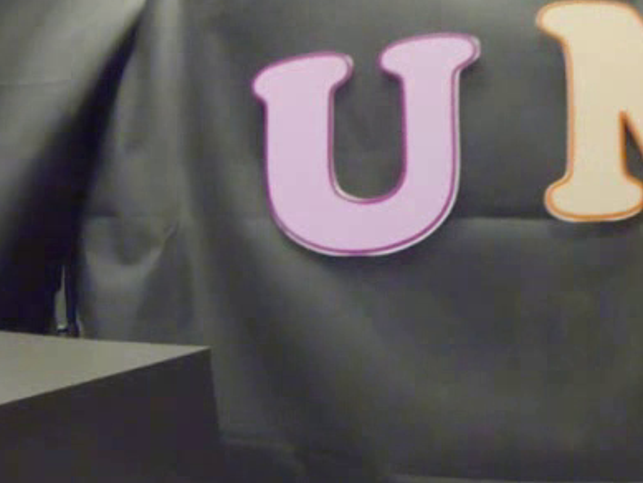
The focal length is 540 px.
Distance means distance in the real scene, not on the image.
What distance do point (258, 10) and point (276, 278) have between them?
1.442ft

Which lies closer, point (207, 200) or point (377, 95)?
point (377, 95)

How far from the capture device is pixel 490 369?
1.886 feet

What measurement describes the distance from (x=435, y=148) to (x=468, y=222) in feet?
0.341

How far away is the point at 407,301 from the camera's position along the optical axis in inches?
24.46

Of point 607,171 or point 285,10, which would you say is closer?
point 607,171

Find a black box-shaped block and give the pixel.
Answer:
(25,445)

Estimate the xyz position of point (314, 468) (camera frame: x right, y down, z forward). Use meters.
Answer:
(-0.030, 0.350, 0.693)

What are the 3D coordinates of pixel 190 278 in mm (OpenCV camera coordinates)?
(-193, 55, 775)

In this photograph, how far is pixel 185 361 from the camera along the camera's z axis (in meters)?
0.425

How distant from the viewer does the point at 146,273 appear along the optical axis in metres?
0.783

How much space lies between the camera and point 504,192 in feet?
1.838

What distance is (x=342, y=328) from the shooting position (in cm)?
66.3

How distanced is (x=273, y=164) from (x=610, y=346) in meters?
0.490

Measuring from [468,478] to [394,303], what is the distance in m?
0.264

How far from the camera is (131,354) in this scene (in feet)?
1.378

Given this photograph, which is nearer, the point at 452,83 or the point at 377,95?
the point at 452,83

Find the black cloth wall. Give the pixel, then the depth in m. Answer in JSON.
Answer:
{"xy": [622, 379], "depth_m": 0.508}

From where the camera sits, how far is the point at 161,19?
0.789m
